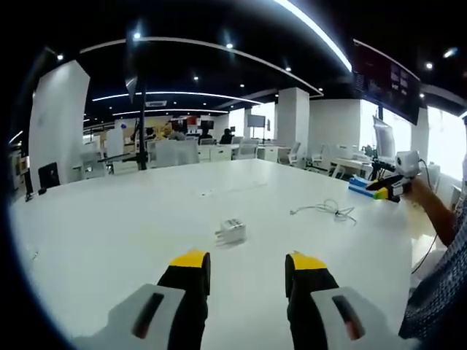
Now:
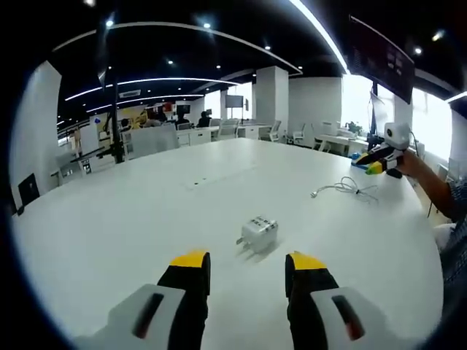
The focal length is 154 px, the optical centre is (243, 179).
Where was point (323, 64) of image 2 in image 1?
[343, 86]
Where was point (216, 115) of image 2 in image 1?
[239, 133]
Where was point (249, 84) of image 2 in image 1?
[272, 104]
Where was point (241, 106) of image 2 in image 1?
[262, 125]
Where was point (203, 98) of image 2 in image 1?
[228, 115]
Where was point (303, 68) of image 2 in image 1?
[323, 89]
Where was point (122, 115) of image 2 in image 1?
[148, 123]
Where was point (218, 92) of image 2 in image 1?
[242, 110]
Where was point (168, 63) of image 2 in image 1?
[193, 79]
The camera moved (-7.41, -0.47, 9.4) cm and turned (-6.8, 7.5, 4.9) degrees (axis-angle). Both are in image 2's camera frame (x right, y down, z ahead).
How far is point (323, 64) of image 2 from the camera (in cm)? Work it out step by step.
In image 1: (343, 86)
Lens distortion: too large to triangulate
Estimated depth ≈ 296.0 cm
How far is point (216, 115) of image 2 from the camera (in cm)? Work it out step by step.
In image 1: (239, 133)
Lens distortion: too large to triangulate
Estimated depth ≈ 558.4 cm
